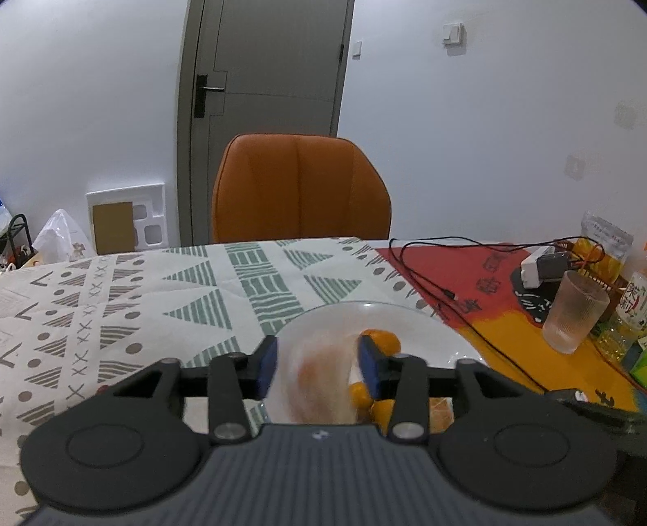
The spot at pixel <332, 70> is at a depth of 147 centimetres.
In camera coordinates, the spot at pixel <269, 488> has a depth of 4 centimetres.
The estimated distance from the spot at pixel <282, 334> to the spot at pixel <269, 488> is 22 centimetres.
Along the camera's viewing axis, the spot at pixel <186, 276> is 38 centimetres out.
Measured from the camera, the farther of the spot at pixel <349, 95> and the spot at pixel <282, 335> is the spot at pixel <349, 95>.
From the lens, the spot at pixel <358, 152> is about 80 centimetres away.
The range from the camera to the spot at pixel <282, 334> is 26 centimetres.
